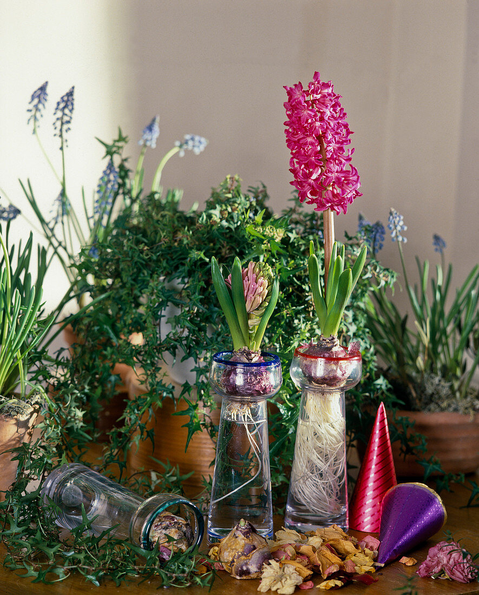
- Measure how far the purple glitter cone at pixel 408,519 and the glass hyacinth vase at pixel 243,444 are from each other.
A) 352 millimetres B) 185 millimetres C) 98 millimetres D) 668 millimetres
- B
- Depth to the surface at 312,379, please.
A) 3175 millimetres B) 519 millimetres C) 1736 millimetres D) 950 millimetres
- D
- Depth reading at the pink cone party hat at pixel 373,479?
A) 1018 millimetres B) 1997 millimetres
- A
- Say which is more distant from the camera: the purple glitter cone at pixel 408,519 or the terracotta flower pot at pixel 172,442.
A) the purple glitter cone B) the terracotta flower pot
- B
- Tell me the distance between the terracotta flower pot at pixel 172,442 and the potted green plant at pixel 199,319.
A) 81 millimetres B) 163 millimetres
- B
